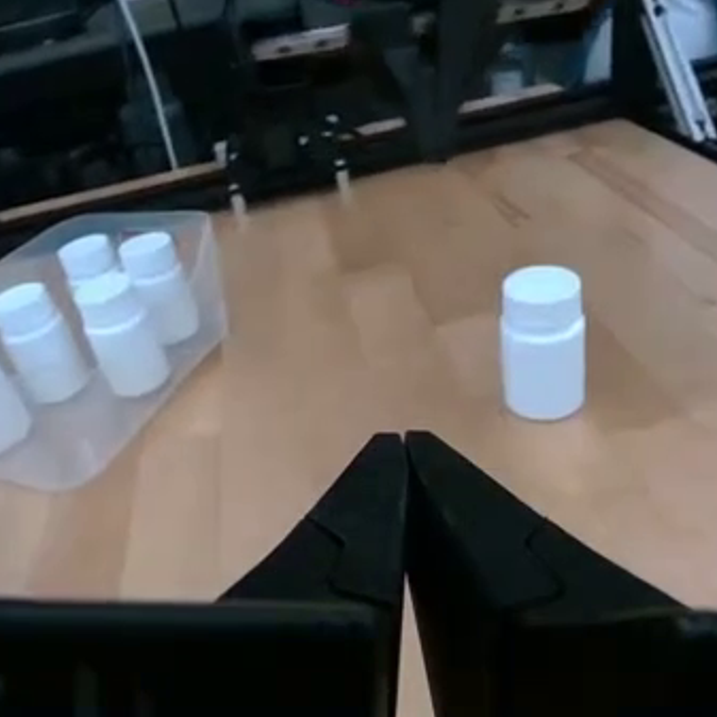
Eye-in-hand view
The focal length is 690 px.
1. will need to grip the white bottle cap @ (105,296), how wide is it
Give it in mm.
31 millimeters
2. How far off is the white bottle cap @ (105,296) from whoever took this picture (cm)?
39.1 centimeters
